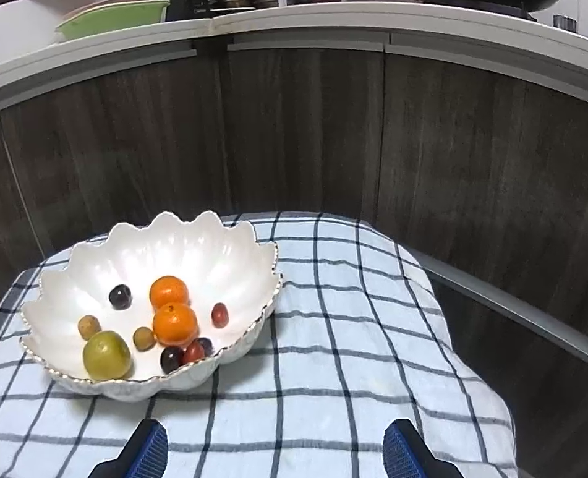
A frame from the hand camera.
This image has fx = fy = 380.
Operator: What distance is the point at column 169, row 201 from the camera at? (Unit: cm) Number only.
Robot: 77.0
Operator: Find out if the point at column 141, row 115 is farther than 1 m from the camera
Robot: No
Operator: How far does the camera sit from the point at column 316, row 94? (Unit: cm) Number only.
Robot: 61.3
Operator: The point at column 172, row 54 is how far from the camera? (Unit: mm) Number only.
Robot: 658
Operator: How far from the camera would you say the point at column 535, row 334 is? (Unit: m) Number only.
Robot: 0.483
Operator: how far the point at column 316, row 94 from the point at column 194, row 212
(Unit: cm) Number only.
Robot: 38.2
